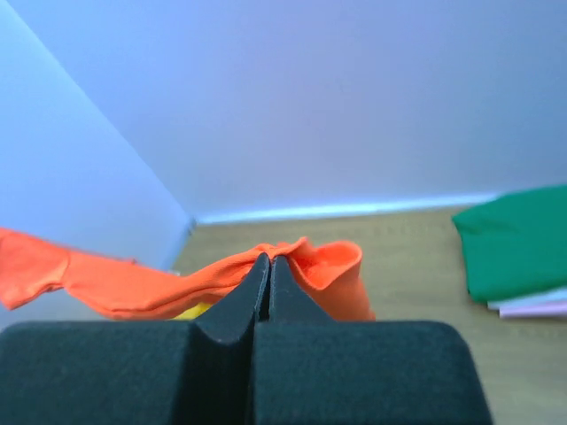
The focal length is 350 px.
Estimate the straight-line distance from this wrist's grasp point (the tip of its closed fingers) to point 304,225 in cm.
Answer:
79.7

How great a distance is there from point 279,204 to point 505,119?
0.587m

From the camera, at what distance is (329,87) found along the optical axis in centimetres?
70.2

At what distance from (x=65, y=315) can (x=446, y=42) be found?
99.8 centimetres

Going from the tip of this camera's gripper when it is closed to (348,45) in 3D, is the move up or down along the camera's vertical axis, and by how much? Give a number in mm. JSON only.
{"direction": "up", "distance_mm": 328}

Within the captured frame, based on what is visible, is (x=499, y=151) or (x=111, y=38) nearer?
(x=499, y=151)

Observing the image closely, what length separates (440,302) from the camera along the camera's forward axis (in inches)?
25.25

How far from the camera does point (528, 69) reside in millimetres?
568

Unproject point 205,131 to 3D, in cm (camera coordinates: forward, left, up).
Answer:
(89.3, 20.6, 21.3)

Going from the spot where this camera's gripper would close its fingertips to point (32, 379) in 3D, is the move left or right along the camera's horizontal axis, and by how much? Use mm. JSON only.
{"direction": "left", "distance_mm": 17}

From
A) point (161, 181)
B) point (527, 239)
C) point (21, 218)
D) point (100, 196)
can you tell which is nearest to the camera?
point (527, 239)

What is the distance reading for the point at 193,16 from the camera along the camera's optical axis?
2.228 ft

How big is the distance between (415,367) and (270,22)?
71.6 cm

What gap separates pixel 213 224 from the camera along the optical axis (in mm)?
1127

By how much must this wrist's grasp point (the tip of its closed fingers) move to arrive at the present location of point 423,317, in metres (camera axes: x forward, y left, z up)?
(0.485, -0.259, -0.169)

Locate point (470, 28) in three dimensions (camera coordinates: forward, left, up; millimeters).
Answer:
(552, -297, 298)

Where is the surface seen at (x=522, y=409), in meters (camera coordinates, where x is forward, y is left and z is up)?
(0.485, -0.333, -0.275)

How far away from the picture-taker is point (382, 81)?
2.163 ft

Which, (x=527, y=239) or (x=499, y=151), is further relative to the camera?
(x=499, y=151)

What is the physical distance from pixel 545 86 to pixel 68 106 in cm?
103.5

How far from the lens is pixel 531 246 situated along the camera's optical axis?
0.552 metres

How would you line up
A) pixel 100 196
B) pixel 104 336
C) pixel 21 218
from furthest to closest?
1. pixel 100 196
2. pixel 21 218
3. pixel 104 336

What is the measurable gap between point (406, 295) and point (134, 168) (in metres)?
0.827

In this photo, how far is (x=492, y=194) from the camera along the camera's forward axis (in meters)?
0.765

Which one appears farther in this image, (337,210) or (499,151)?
(337,210)

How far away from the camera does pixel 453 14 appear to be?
21.51 inches

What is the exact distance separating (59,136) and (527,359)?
3.502 ft
